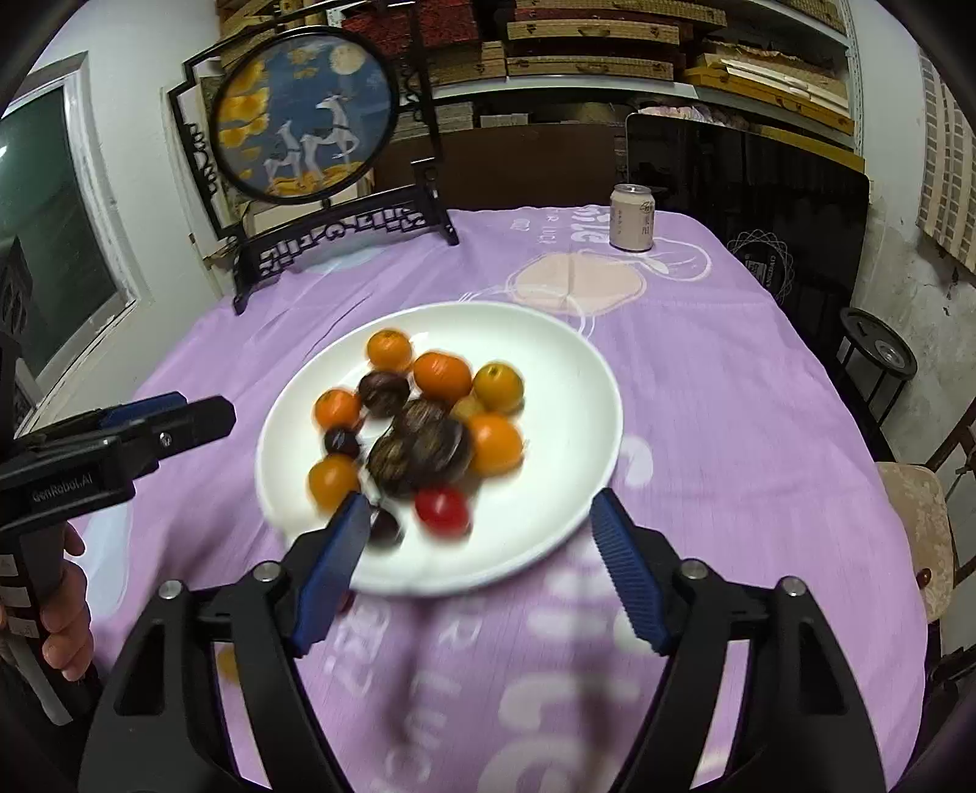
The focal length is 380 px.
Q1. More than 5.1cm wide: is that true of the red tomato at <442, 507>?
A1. no

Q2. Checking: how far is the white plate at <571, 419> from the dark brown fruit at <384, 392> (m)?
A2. Best guess: 0.13m.

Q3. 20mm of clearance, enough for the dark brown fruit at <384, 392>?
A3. no

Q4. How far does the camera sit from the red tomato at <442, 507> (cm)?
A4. 19cm.

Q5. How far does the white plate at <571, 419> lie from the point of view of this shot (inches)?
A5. The white plate at <571, 419> sits about 10in away.

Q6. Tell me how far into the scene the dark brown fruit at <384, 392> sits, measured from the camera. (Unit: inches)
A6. Depth: 10in.

